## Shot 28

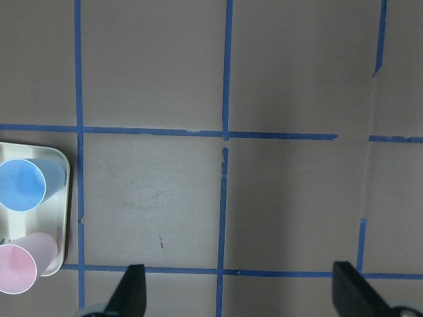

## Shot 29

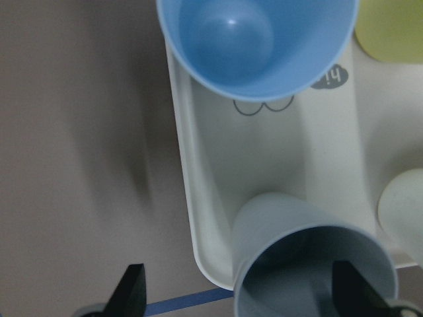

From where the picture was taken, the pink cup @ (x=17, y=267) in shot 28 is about 48.8 cm away.
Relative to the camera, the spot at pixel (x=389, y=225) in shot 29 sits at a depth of 20.5 cm.
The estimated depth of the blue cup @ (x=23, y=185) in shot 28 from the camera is 48.0 cm.
